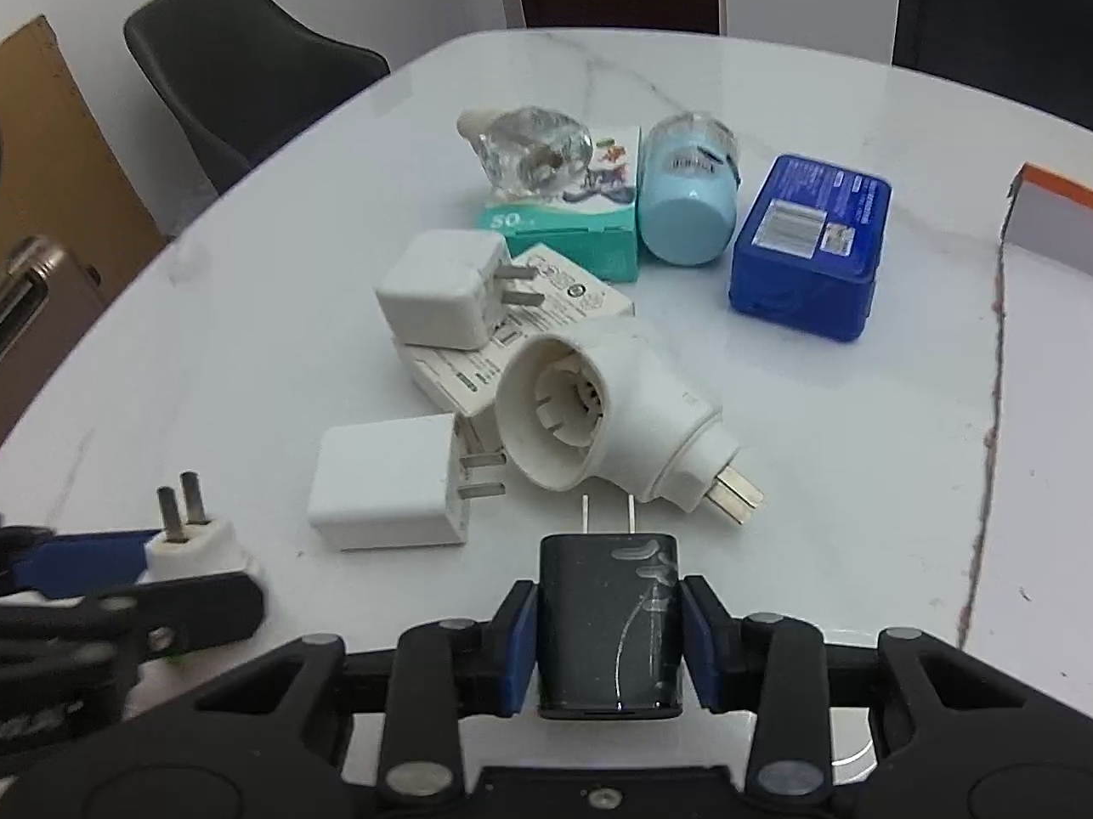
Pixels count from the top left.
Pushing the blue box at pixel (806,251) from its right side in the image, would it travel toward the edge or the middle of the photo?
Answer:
The middle.
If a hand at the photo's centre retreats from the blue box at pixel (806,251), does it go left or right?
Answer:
Left.
